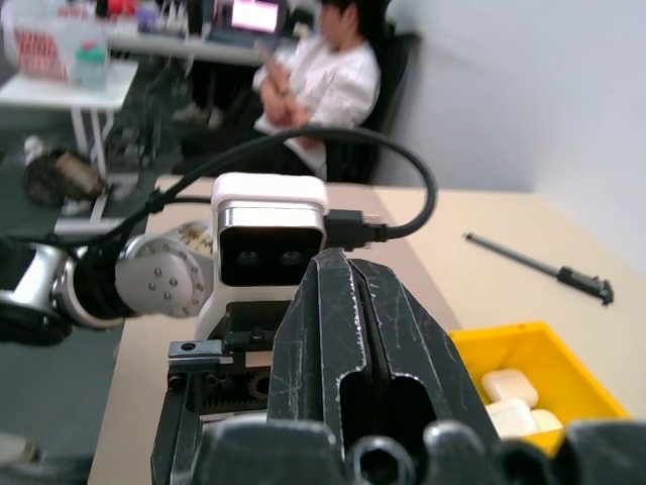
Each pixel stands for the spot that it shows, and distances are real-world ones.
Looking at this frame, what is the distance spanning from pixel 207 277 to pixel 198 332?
3.23 inches

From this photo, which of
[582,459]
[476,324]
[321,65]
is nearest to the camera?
[582,459]

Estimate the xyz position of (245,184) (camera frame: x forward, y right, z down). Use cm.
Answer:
(16.1, -2.8, -2.3)

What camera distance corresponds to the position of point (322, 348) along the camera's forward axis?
0.203 ft

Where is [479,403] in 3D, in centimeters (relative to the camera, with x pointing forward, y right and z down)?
(6.0, 2.5, 2.5)

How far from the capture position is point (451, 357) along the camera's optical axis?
6.4cm

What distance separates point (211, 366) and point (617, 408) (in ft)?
1.216

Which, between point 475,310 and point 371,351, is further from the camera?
point 475,310

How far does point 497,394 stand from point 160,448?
359mm

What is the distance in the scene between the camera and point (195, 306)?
0.909 feet

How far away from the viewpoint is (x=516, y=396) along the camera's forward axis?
38.7 centimetres

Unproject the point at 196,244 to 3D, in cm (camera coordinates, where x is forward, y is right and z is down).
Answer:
(26.7, -8.0, 0.2)

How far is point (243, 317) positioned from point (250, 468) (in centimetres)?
12.8

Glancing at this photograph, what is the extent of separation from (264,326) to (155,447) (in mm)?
58

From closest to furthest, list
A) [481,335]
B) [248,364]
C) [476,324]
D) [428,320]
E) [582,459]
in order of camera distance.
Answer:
[582,459], [428,320], [248,364], [481,335], [476,324]

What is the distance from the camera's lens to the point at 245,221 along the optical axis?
15.1cm

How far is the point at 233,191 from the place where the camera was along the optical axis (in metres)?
0.157

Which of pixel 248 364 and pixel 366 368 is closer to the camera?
pixel 366 368

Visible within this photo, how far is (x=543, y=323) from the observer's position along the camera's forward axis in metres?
0.405

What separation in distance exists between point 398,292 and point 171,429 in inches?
4.10

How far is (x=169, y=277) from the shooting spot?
26.6 centimetres

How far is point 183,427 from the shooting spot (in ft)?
0.445

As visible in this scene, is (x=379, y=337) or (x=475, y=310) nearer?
(x=379, y=337)
